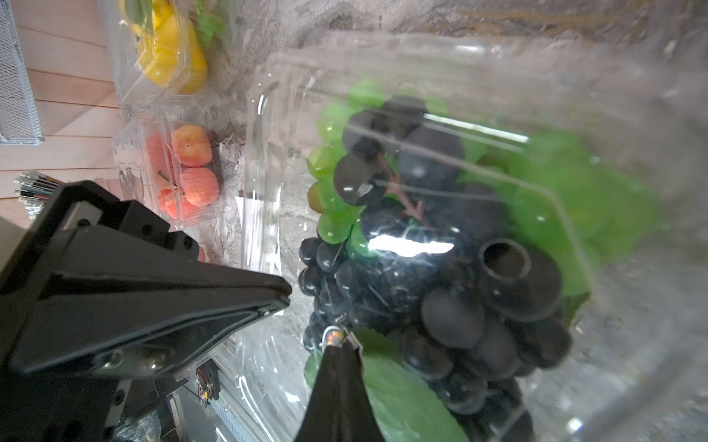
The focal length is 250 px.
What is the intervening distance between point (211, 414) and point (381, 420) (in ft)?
2.049

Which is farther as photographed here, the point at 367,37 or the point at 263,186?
the point at 263,186

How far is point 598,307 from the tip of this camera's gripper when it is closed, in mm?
115

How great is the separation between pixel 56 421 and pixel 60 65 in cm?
78.2

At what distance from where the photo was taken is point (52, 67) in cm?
53.4

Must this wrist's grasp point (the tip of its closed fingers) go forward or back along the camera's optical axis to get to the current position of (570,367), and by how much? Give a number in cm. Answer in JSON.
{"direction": "forward", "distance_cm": 2.3}

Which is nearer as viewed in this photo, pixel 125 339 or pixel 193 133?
pixel 125 339

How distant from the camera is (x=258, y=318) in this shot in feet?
0.338

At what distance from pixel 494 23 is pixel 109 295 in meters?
0.180

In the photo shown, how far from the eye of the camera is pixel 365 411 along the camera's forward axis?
63 mm

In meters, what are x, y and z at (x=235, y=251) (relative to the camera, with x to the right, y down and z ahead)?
(-0.135, 0.041, 0.322)

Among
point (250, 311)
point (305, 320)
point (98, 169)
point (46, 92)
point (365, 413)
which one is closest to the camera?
point (365, 413)

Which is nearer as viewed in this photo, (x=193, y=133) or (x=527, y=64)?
(x=527, y=64)

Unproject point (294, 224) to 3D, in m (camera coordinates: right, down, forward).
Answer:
(-0.043, 0.006, 0.233)

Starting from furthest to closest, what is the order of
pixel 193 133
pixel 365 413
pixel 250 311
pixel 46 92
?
pixel 46 92
pixel 193 133
pixel 250 311
pixel 365 413

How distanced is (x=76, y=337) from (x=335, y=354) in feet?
0.259

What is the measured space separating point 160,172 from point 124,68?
357mm

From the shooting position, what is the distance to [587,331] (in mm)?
112

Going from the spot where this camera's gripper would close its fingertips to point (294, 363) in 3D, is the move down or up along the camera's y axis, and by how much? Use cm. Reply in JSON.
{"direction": "down", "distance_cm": 10.2}

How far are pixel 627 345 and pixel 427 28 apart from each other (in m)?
0.164

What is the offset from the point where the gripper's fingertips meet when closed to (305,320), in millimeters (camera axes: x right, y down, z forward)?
(-35, 45, 152)

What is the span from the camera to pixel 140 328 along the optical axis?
0.080 metres

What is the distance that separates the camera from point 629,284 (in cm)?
10.1

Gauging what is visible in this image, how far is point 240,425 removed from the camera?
1.415 feet

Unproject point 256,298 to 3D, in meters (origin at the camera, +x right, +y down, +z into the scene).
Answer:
(-0.031, 0.028, 0.093)

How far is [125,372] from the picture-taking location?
105 mm

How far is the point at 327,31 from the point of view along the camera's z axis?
169mm
